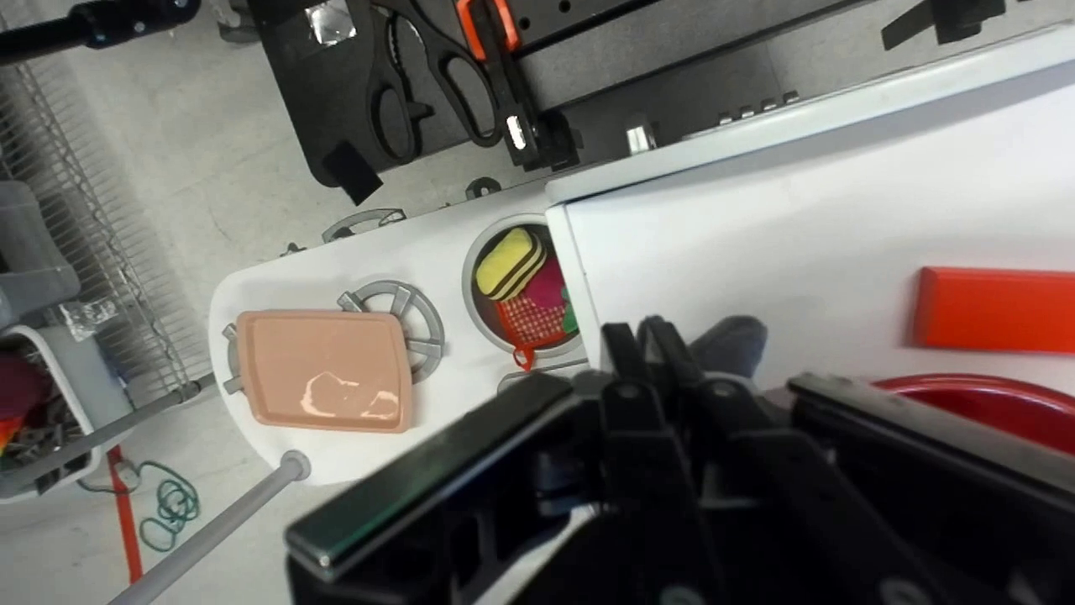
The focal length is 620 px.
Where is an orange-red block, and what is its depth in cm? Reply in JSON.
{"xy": [991, 309], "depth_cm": 22.7}
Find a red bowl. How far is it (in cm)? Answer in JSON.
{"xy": [1013, 406], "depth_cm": 20.2}
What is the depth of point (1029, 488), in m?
0.096
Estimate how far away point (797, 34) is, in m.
0.949
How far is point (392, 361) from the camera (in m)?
0.708
